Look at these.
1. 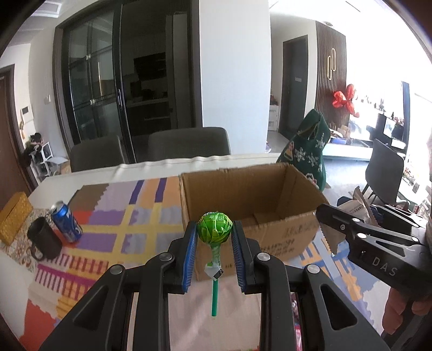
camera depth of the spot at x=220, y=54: 1.0 m
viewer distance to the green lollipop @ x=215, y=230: 0.1 m
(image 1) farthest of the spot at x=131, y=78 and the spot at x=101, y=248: the spot at x=131, y=78
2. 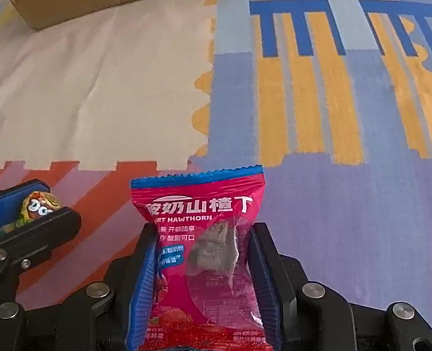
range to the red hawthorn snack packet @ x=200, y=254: 0.1 m
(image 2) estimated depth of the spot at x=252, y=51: 0.2 m
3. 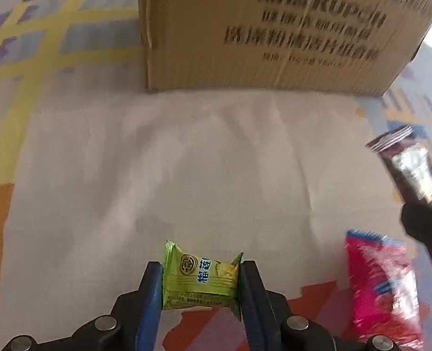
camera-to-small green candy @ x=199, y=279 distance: 0.1 m
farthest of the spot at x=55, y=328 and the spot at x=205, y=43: the spot at x=205, y=43
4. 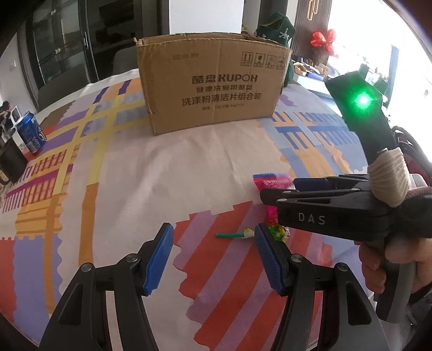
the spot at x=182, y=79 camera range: 0.2 m
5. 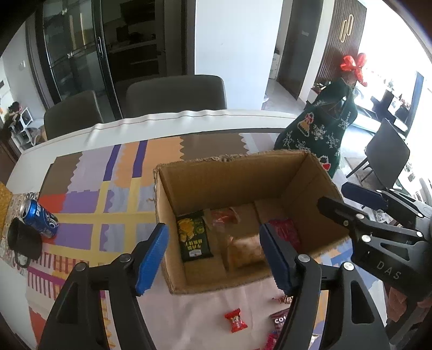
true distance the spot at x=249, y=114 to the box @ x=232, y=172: 0.4 m
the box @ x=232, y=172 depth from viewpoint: 0.2 m
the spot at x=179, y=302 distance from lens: 0.2 m
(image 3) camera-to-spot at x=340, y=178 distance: 0.2 m
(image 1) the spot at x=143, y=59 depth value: 2.4 m
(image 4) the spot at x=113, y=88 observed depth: 0.4 m
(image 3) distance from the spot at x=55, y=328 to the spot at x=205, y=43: 0.2 m
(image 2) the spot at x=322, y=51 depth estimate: 0.2 m
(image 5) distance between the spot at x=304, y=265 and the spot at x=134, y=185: 0.4 m
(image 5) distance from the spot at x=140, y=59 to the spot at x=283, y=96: 2.6 m
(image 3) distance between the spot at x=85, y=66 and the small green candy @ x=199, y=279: 0.2 m
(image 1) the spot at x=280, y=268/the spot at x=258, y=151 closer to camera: the spot at x=280, y=268
